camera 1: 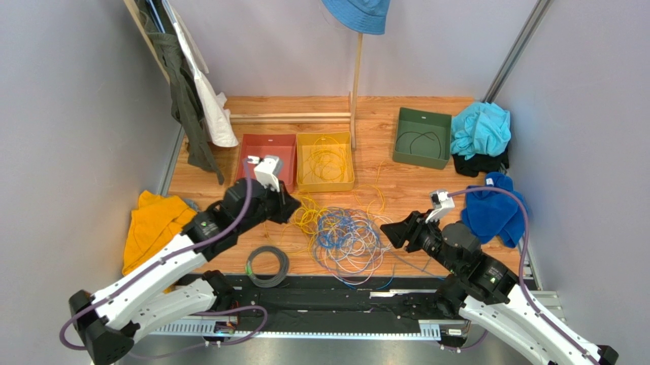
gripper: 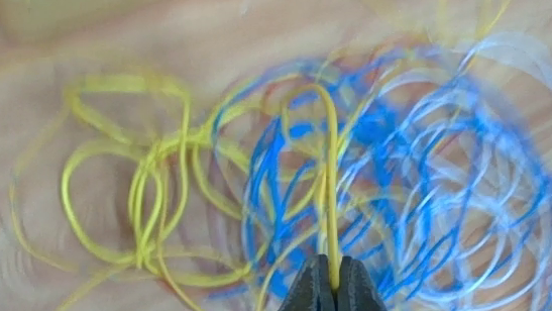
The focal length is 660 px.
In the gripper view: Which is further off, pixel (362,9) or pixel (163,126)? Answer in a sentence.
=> I think pixel (362,9).
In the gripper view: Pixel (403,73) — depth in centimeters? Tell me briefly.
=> Roughly 38.7 centimetres from the viewpoint.
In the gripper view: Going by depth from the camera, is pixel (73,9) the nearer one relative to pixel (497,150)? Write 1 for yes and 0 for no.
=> 1
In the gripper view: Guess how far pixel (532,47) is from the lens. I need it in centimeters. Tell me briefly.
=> 42.6 centimetres from the camera.
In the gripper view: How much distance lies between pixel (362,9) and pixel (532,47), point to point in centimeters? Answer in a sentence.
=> It comes to 12.4 centimetres.
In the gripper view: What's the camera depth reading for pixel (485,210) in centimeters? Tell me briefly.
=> About 38.2 centimetres.
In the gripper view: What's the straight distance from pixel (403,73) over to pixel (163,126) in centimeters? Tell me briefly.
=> Around 14.4 centimetres.
